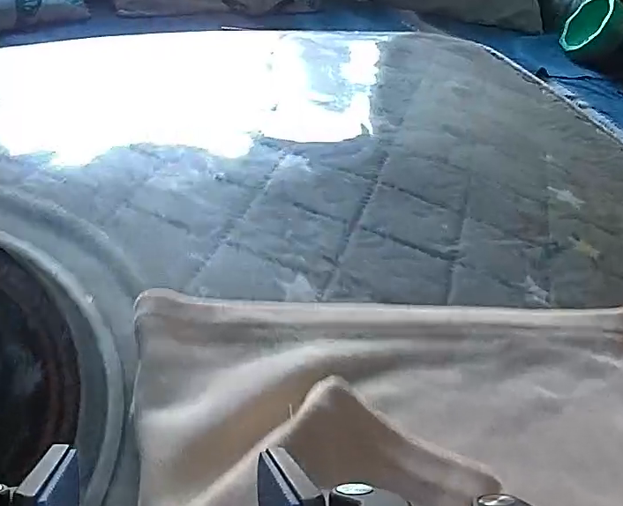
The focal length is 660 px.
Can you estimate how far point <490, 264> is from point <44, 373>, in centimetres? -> 23.3
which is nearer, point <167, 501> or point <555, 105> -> point <167, 501>
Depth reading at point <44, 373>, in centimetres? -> 23.2
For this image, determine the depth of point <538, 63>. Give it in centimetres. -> 178.6
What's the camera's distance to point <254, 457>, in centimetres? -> 19.8
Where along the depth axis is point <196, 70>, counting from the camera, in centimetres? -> 48.0
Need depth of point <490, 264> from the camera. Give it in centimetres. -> 34.7
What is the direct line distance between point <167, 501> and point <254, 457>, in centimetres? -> 3.1
